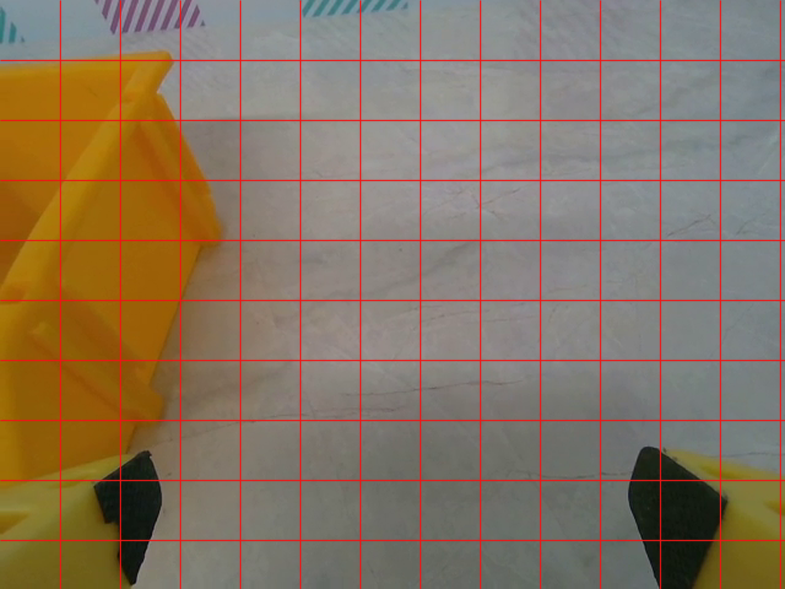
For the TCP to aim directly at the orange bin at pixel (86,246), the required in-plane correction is 9.3 centimetres left and 2.2 centimetres up.
